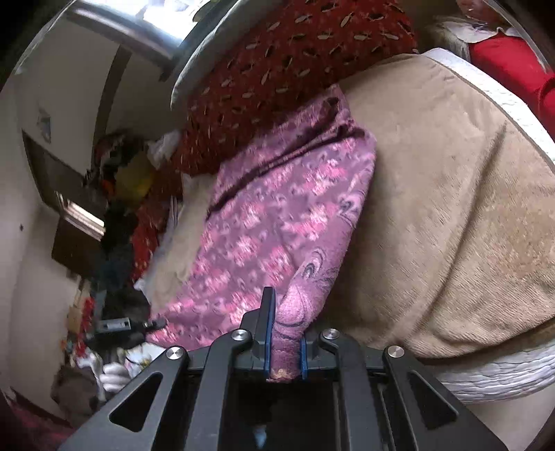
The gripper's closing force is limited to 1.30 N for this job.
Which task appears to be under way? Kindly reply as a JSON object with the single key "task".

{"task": "handling a patterned cloth on a bed"}

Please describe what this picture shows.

The picture shows a wide-angle view from above a black gripper, with a floral-patterned cloth stretched out over a bed that also holds other fabrics.

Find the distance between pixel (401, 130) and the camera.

Approximately 0.230 m.

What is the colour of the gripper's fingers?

The gripper's fingers are black.

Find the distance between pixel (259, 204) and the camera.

Looks like 0.396 m.

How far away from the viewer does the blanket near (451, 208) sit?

The depth is 0.148 m.

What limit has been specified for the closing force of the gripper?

The closing force of the gripper is limited to 1.30 N.

